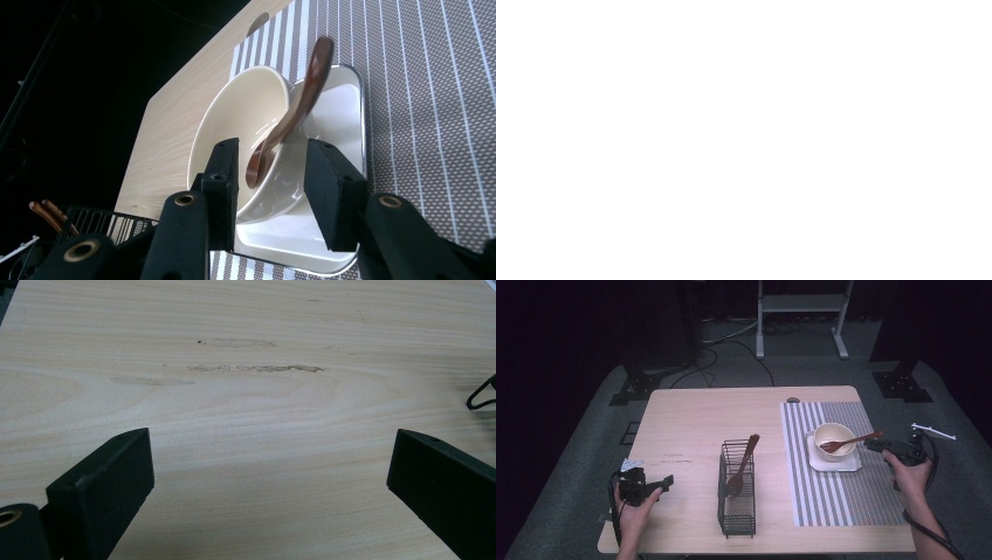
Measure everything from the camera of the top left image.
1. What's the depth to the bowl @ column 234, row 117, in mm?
About 235 mm.
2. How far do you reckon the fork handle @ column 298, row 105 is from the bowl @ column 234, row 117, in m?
Around 0.122 m, point to point.
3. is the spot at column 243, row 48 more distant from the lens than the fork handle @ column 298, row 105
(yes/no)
Yes.
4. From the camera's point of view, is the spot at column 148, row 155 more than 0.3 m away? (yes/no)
Yes.
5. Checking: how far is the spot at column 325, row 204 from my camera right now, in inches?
Its depth is about 3.2 in.
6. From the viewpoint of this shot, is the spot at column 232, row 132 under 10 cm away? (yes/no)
No.
